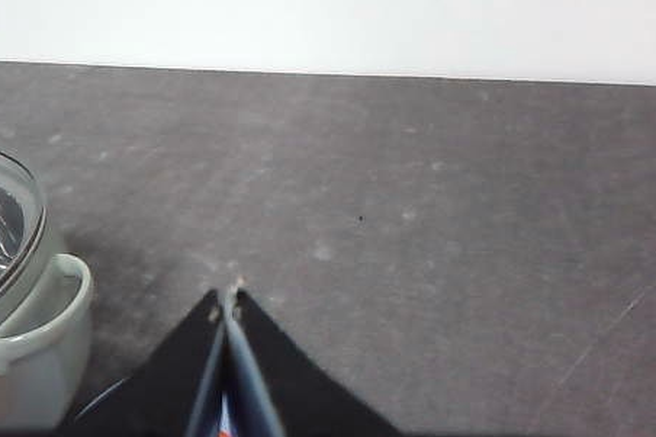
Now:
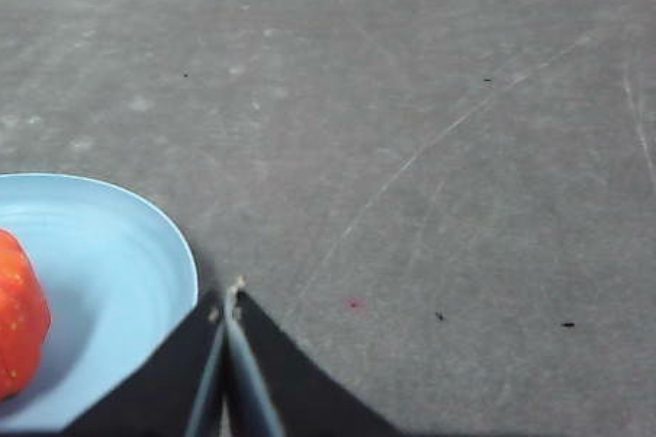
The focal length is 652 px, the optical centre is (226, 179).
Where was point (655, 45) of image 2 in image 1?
out of view
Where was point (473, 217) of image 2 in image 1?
[648, 429]
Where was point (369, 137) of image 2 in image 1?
[543, 316]
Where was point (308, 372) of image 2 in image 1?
on the gripper
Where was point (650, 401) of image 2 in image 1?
out of view
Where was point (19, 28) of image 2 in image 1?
[206, 146]
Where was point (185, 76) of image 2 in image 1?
[360, 219]
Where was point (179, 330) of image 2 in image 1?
on the gripper
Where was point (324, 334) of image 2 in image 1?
out of view
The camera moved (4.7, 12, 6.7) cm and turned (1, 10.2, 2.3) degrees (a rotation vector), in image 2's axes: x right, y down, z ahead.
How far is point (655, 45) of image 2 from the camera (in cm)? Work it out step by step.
Match in image 1: out of view, so can't triangulate
Depth by eye ≈ 49.4 cm
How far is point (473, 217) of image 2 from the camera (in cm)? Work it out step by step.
Match in image 1: (648, 429)
Lens distortion: small
With the camera's turn undone = (648, 429) rotated by (-1, -10.2, -2.3) degrees = (510, 405)
Shift in y = 405 - 217 = 188 px
Pixels from centre = 405 - 179 = 226 px
Depth = (focal length * move down - pixels from centre * move ahead) / shift = (652 * 12 - 226 * 6.7) / 188 = (7824 - 1514.2) / 188 = 6309.8 / 188 = 33.6 cm
